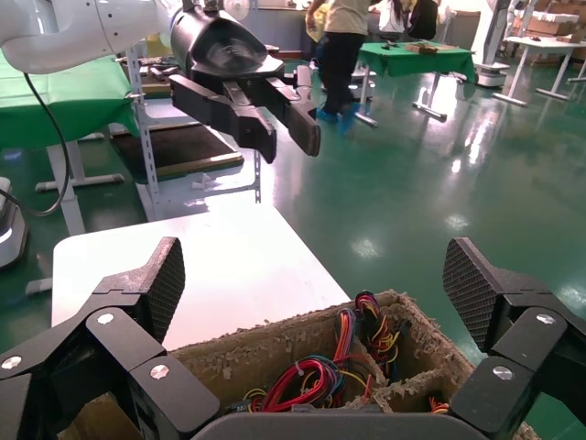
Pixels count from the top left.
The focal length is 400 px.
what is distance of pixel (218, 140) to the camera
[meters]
around 2.01 meters

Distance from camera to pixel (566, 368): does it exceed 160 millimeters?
nope

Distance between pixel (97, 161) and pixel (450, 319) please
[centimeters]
around 242 centimeters

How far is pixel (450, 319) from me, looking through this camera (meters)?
around 1.60 meters

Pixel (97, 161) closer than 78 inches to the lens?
nope

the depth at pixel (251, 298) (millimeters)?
around 840 millimeters

